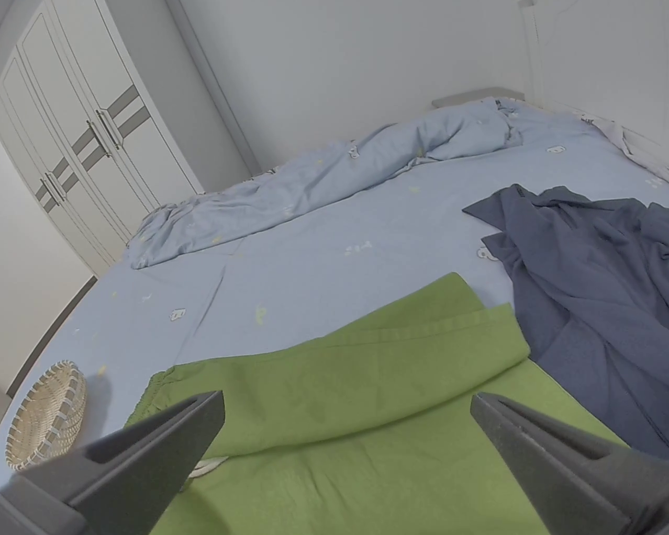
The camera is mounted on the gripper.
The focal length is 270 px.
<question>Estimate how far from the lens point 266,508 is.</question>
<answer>20.0 centimeters</answer>
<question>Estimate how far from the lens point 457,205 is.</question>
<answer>46.9 centimeters</answer>
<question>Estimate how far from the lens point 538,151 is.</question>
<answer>51.4 centimeters</answer>
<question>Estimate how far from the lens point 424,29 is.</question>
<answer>106.0 centimeters</answer>
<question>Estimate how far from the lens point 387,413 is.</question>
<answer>23.3 centimeters</answer>
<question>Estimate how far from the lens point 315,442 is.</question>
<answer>24.1 centimeters</answer>
